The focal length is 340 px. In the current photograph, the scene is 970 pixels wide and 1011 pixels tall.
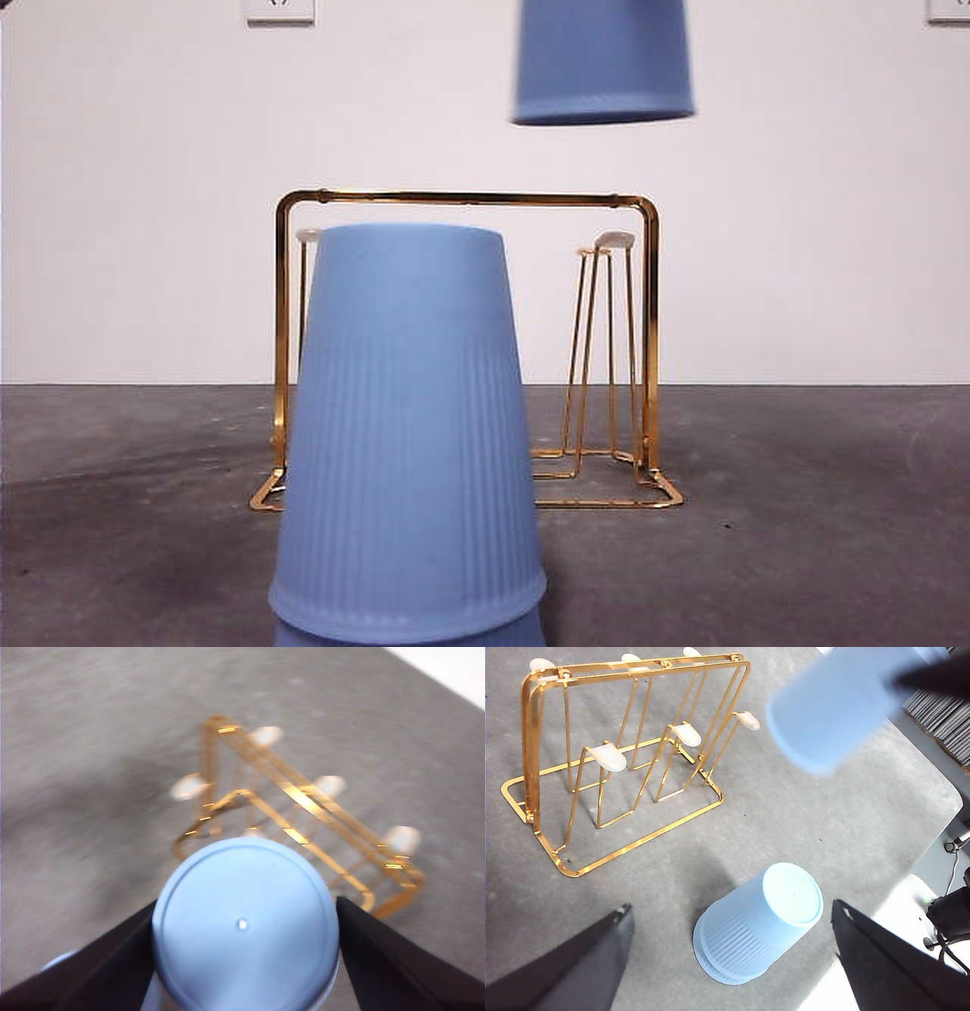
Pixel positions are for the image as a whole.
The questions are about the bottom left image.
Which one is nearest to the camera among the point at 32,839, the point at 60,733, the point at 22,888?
the point at 22,888

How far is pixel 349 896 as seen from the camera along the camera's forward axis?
41.6cm

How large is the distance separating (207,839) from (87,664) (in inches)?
15.42

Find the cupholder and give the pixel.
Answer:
[302,803]

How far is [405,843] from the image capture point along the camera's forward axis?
0.299 meters

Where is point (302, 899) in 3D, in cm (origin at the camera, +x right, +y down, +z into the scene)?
(1.6, 2.1, 10.2)

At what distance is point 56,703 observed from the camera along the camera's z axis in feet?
1.757

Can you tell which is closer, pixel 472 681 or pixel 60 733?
pixel 60 733

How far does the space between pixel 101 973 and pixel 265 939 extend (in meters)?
0.043

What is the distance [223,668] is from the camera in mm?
597

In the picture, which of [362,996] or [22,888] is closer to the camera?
[362,996]

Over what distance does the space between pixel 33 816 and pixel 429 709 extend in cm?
62.2

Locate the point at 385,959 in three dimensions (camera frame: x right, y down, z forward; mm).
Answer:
(34, 32, 85)

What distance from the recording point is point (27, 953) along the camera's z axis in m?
0.364

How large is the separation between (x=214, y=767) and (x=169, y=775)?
0.063m

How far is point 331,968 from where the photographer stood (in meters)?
0.096

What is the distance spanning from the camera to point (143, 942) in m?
0.102

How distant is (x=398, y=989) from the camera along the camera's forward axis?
3.12 inches
